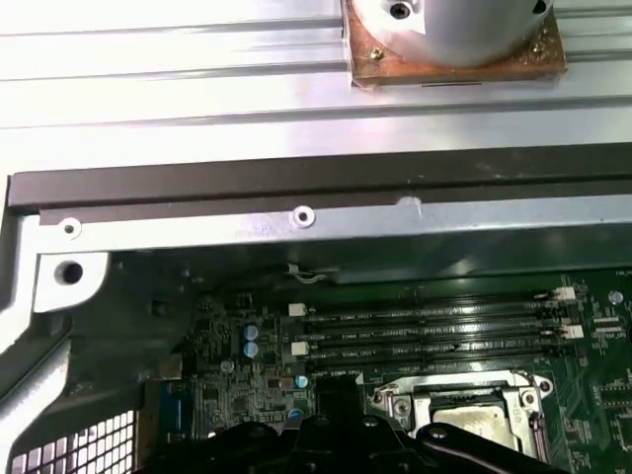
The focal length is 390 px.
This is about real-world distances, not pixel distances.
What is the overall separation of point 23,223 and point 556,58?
0.337 meters

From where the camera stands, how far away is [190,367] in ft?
0.712

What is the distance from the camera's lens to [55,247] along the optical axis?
0.271 ft

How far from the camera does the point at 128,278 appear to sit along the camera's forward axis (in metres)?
0.118

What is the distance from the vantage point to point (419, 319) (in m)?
0.224

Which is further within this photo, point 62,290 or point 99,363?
point 99,363

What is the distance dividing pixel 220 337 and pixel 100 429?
0.264 feet

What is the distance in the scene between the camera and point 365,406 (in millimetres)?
214

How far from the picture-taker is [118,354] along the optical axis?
124 millimetres

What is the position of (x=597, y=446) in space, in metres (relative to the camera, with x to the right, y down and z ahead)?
(0.153, 0.111, 0.209)

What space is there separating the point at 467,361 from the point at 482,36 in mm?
209

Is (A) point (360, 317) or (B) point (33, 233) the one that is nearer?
(B) point (33, 233)

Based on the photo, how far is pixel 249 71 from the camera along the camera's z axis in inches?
11.34

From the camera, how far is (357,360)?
0.219 m

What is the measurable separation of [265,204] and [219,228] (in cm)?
1.1

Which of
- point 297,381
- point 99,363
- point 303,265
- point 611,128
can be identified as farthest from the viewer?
point 611,128

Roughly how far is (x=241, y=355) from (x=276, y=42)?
0.744 ft

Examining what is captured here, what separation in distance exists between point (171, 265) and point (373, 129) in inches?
7.18

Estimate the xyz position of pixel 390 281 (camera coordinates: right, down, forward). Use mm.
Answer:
(45, 24, 228)

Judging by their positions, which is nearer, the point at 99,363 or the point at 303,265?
the point at 99,363

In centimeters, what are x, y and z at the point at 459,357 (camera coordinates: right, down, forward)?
(8.2, 6.5, 21.8)

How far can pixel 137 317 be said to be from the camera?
5.05 inches

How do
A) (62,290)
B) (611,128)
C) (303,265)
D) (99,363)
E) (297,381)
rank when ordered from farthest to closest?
(611,128) → (297,381) → (303,265) → (99,363) → (62,290)
